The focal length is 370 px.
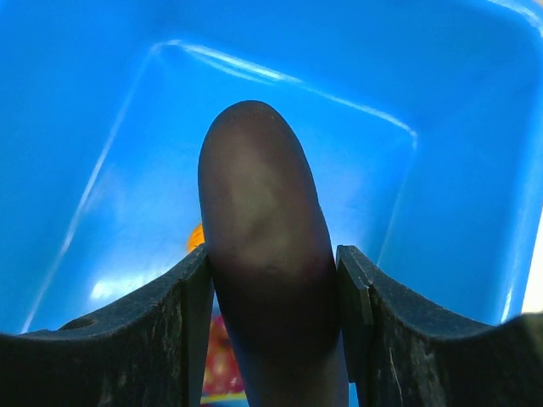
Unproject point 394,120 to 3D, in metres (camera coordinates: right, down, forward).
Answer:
(0.107, -0.071, 0.311)

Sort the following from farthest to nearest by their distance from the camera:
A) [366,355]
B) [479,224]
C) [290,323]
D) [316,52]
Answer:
[316,52], [479,224], [290,323], [366,355]

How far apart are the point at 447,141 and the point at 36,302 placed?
12.84 inches

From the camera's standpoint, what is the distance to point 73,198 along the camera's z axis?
0.932 ft

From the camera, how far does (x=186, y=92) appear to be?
0.311 m

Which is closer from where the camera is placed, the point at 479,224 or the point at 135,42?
the point at 479,224

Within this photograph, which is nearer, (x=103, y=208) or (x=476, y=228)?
(x=476, y=228)

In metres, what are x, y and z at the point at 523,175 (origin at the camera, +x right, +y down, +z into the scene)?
(0.132, -0.015, 0.182)

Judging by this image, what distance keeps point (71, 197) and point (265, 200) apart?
0.732 feet

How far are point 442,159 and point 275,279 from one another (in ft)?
0.680

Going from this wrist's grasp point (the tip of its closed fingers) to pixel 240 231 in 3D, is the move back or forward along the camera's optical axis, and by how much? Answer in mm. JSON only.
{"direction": "back", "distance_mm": 34}

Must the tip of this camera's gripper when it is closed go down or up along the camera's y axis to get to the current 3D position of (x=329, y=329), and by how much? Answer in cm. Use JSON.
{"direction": "down", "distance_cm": 2.4}

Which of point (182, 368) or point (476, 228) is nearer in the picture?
point (182, 368)

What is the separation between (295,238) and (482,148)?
172 mm

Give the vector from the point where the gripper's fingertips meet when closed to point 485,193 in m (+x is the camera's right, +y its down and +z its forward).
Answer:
(0.121, -0.025, 0.056)

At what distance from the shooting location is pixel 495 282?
0.176 metres

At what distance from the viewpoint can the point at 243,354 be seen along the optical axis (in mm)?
127

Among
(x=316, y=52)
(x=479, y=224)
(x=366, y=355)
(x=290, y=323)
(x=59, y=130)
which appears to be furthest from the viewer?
(x=316, y=52)

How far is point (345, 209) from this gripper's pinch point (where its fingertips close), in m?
0.159

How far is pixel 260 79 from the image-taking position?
31.5 cm

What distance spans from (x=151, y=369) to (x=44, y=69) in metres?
0.222

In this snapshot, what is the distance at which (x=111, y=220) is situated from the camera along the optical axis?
0.951 ft

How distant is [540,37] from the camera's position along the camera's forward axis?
19.2 cm

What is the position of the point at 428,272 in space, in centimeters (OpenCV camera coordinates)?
(10.3, 4.5, 23.4)

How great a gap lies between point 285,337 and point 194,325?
0.107ft

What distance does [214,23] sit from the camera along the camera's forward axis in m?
0.291

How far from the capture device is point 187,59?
315mm
